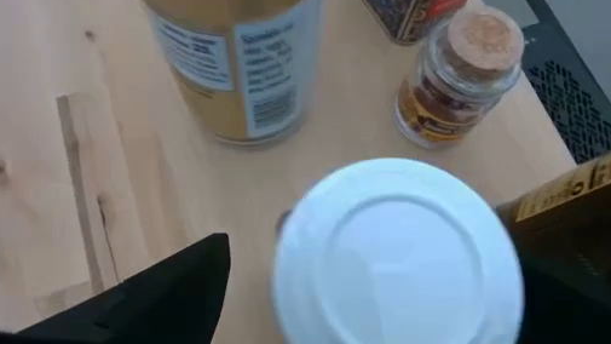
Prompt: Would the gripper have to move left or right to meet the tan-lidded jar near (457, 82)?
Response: right

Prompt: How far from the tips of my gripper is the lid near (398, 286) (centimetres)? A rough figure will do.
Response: 4

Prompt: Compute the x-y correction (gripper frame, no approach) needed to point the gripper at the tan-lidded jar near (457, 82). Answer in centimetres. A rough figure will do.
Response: 4 right / 4 up

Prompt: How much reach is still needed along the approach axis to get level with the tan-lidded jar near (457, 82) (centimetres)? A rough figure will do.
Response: 6

